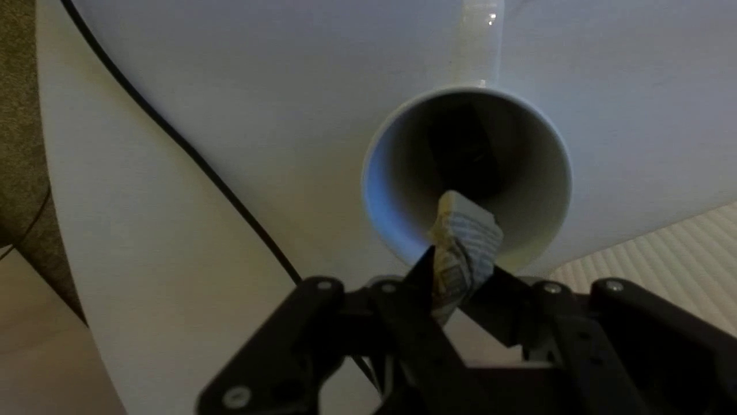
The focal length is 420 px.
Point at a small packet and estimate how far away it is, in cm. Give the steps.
Location: (469, 233)
Endpoints: (434, 254), (493, 270)
Span in the image = sqrt((493 - 434)^2 + (270 - 254)^2) = 61 px
True span ≈ 2.0 cm
Depth = focal length * true span / span in the image = 420 * 2.0 / 61 = 13.8 cm
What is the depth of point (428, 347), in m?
0.093
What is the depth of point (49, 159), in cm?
34.3
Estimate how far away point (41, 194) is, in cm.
130.7
